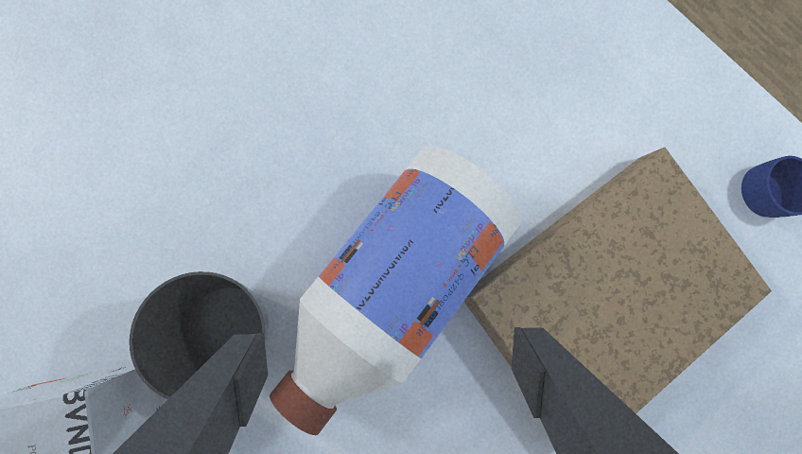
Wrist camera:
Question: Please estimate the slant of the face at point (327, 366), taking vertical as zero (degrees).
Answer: 54°

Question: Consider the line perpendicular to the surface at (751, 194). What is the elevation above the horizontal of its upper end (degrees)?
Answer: 5°

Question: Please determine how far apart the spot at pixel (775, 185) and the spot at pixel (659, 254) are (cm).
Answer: 11.6 centimetres

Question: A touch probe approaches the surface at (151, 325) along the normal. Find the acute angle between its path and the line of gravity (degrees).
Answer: 83°

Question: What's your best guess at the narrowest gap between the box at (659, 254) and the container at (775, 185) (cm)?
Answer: 4.2 centimetres

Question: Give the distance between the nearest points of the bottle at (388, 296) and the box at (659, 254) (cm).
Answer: 0.6 centimetres

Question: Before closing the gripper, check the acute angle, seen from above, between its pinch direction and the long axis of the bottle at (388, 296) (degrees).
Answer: 51°

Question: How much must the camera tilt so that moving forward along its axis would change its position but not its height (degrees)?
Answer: 80°

